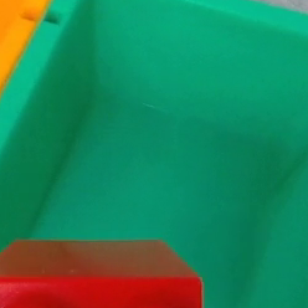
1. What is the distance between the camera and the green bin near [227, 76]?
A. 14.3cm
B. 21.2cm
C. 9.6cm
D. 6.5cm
B.
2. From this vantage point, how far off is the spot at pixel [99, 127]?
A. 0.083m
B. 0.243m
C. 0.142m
B.
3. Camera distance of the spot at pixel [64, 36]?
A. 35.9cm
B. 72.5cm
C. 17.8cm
C.
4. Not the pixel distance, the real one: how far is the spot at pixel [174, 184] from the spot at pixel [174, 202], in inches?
0.4in
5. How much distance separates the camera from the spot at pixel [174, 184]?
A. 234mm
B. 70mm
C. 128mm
A.
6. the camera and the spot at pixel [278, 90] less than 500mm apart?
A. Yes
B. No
A.
